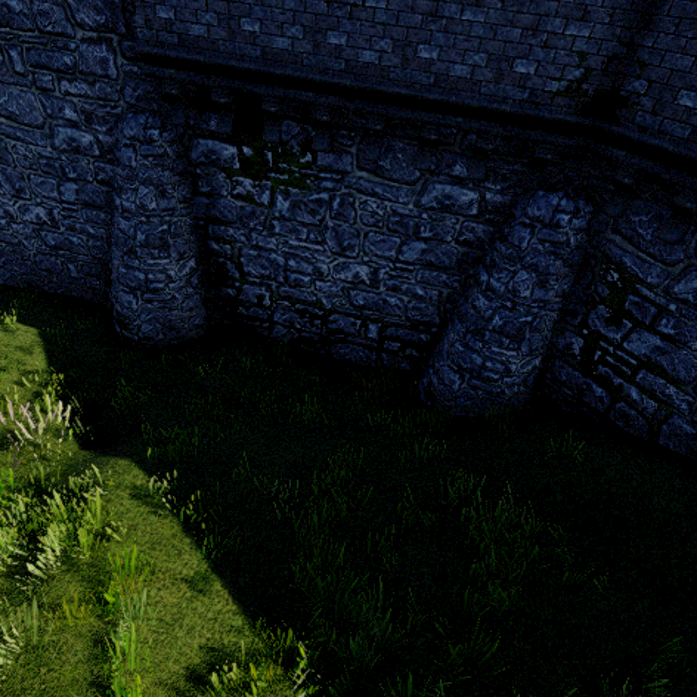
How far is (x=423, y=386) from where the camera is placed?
10998 millimetres

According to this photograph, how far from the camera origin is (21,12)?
352 inches

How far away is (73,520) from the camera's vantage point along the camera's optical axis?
20.2ft

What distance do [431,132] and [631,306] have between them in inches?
184

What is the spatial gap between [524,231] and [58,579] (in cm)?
899

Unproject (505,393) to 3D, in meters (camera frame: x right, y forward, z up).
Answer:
(3.20, 9.88, -0.92)

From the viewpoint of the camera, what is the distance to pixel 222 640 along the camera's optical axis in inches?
211

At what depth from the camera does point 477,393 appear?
9940 millimetres

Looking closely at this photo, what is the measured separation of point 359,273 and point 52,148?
25.1 ft

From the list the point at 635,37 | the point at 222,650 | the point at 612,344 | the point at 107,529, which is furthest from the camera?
the point at 612,344

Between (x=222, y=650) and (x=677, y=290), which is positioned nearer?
(x=222, y=650)

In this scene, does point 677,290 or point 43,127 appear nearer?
point 677,290

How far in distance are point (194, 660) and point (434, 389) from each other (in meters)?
7.02

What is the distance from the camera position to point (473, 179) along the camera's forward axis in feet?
29.5

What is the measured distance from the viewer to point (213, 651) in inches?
206

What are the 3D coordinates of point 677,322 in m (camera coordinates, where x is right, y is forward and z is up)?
(5.38, 8.09, 0.43)

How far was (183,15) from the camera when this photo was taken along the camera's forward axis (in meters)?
8.03

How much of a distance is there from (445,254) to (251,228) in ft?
14.4

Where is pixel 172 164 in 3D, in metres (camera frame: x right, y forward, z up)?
(-3.76, 9.85, 3.91)

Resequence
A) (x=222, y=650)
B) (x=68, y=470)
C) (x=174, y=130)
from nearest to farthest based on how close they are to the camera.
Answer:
(x=222, y=650) < (x=68, y=470) < (x=174, y=130)

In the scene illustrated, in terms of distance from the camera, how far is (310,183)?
9855 mm

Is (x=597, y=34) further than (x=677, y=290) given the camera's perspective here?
No

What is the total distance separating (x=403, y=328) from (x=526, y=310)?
3.15 metres
